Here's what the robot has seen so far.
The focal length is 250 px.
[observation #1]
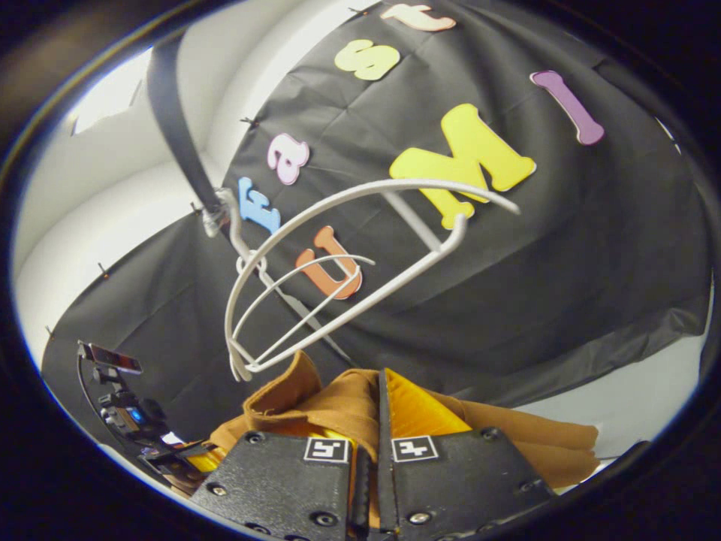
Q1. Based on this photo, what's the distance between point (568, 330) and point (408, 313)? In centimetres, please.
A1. 70.8

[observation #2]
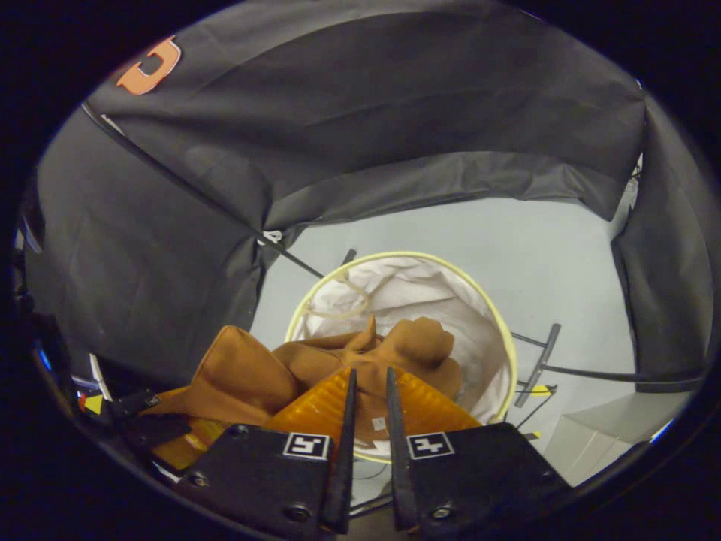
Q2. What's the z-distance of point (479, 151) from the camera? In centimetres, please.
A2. 77.2

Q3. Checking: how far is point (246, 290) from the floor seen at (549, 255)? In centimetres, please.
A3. 139.7

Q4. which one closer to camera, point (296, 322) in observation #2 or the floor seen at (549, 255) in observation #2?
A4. point (296, 322) in observation #2

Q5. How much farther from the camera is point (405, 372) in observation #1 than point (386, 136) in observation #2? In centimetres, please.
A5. 38.1

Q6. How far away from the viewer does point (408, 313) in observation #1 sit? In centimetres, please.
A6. 90.2

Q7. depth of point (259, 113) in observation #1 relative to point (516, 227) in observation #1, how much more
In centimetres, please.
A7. 19.0

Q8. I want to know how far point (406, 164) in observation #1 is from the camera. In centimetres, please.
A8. 65.4

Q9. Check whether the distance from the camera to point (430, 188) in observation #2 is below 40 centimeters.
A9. No.

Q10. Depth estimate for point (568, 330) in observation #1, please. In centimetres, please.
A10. 68.4

